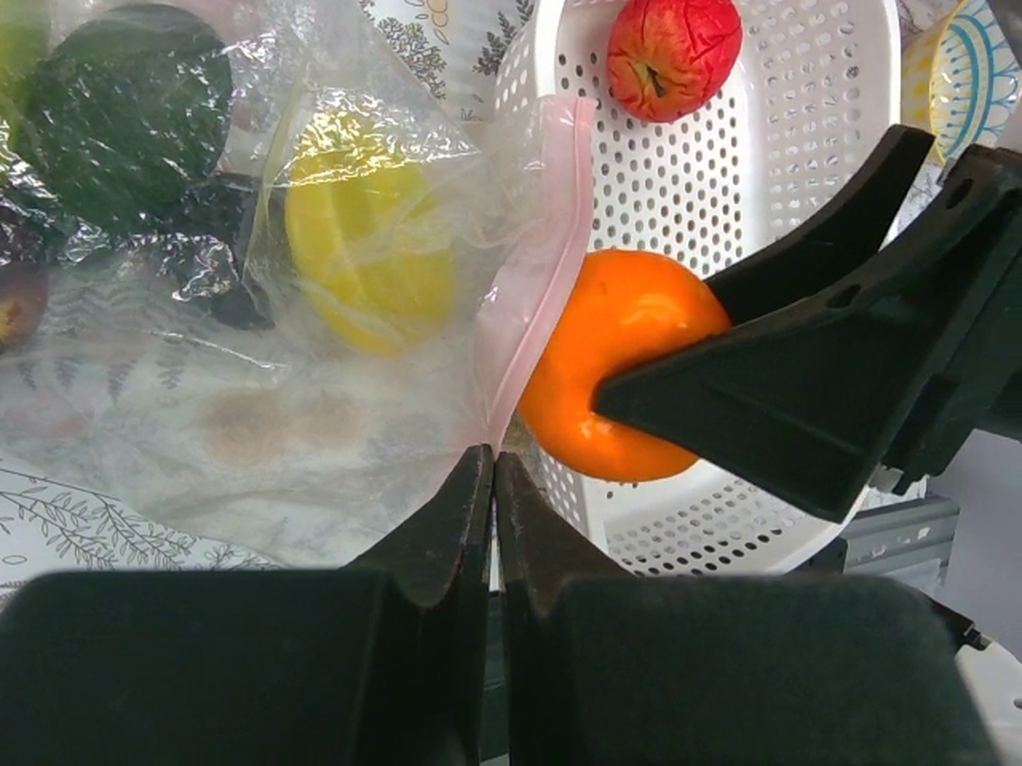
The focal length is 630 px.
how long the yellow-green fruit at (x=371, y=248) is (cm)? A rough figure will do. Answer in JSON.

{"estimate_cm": 11}

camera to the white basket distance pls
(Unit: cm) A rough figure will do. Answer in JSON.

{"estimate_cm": 40}

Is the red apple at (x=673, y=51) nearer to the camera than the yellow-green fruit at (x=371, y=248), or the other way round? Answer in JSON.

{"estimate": "yellow-green fruit"}

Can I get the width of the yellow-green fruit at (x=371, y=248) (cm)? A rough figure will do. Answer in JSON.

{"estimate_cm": 6}

